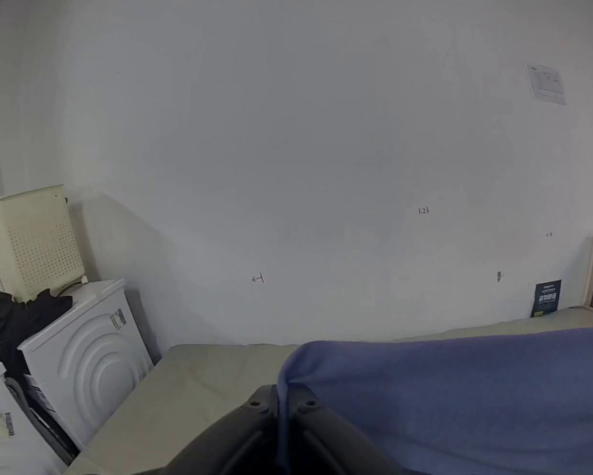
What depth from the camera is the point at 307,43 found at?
32.80 inches

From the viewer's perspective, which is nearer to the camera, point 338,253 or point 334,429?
point 334,429

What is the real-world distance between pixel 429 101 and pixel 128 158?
1.214m

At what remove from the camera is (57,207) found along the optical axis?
35.48 inches

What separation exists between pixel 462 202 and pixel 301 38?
82.4 cm

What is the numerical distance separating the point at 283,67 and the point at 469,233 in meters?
0.898

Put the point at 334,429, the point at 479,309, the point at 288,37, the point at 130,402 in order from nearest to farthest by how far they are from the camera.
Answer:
the point at 334,429 → the point at 130,402 → the point at 288,37 → the point at 479,309

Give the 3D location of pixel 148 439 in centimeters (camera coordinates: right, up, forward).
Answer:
(-42.1, -56.5, 55.0)

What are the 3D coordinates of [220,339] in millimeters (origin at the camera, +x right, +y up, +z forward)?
(-342, -456, 1134)

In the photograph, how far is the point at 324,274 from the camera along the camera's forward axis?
1.004 meters

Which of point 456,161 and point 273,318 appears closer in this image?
point 456,161

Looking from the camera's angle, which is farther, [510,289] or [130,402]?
[510,289]

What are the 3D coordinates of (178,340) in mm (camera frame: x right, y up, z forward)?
(-577, -494, 1179)

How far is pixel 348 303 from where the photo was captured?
101.1 cm

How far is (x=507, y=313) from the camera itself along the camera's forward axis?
921 mm

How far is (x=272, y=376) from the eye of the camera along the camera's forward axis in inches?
32.41

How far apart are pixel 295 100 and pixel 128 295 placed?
46.25 inches

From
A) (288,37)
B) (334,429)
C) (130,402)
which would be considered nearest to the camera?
(334,429)

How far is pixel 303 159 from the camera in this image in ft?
3.053

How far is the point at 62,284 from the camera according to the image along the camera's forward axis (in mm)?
896

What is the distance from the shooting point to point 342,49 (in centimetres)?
82.3

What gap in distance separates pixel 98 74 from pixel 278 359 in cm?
152.8

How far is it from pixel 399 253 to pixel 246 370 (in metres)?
0.691
